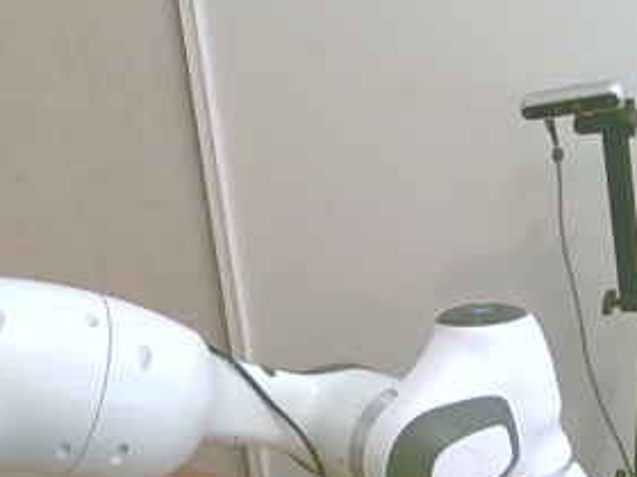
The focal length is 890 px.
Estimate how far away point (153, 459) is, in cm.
50.0
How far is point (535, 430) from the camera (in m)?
0.65
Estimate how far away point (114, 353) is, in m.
0.48
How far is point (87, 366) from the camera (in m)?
0.47
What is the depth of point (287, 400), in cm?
67.7
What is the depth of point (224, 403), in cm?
63.6
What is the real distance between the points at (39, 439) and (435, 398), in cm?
27.4
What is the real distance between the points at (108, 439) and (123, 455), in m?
0.02
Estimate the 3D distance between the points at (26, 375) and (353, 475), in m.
0.27
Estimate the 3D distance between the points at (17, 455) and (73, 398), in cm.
4.5
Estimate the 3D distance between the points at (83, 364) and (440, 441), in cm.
24.9
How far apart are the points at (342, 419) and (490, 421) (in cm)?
10.9
